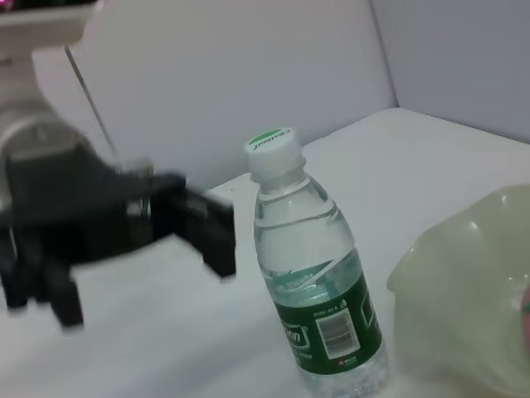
Q: If this photo were turned upside down, which would then appear lower in it: the bottle seen at (303, 239) or the white cap seen at (273, 152)?
A: the white cap
Q: If a gripper is opened to exactly fit the bottle seen at (303, 239) and then used on the white cap seen at (273, 152), would the opening be too narrow or too wide?
A: too wide
